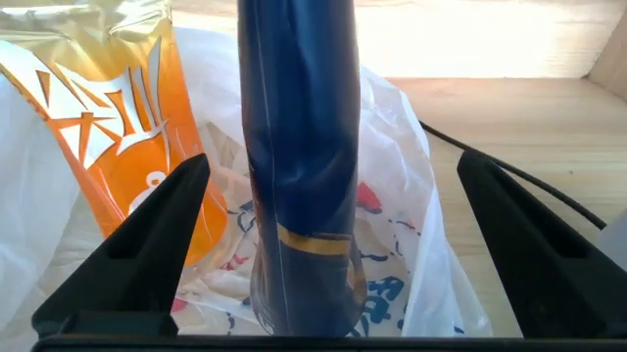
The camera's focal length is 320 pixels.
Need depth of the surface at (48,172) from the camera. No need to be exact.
17 centimetres

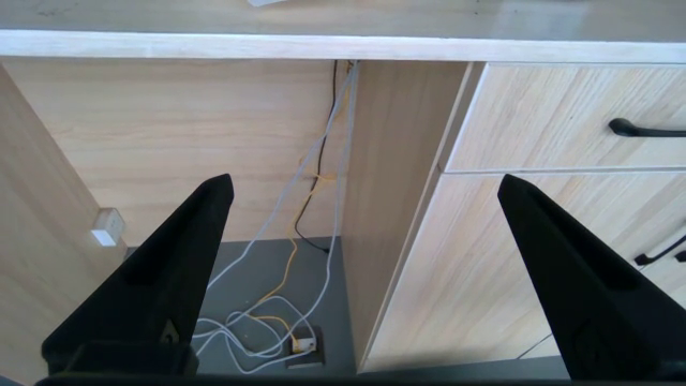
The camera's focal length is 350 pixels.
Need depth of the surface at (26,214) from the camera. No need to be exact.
79 centimetres

